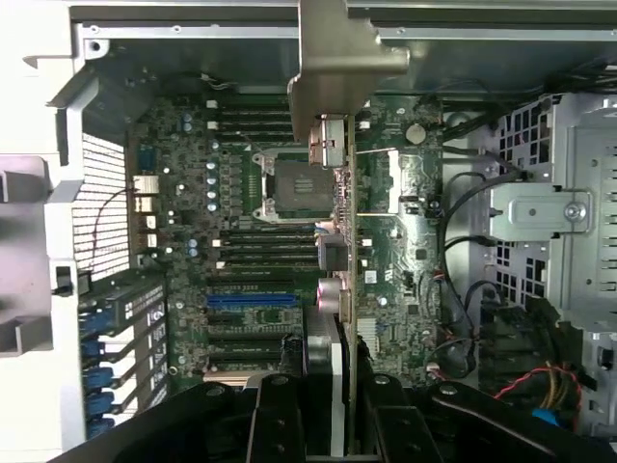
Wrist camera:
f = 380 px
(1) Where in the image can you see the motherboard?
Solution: (241, 193)
